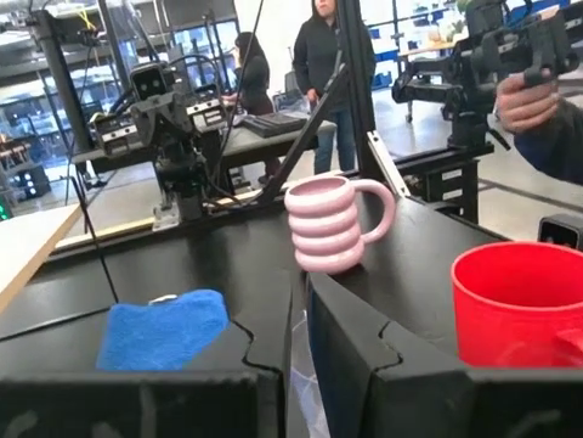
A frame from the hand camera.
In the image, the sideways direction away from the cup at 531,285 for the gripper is left.
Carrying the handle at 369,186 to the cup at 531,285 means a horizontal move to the right in the frame.
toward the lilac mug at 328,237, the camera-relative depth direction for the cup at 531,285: farther
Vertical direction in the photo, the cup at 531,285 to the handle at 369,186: up.
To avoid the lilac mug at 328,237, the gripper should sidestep left.
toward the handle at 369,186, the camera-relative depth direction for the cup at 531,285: farther
